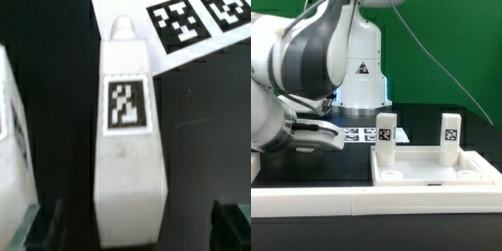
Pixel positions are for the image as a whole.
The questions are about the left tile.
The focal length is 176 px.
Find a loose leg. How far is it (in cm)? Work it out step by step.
Pixel: (129, 134)
Edges: (98, 132), (159, 132)
Span in the image = 159 - 98 = 61 px
Actual span ≈ 2.9 cm
Depth = focal length × actual span / span in the image = 176 × 2.9 / 61 = 8.4 cm
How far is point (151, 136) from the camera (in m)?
0.083
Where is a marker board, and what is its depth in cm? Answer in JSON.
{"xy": [190, 25], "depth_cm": 17.2}
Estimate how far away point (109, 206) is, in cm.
7.3
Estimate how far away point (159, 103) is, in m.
0.132
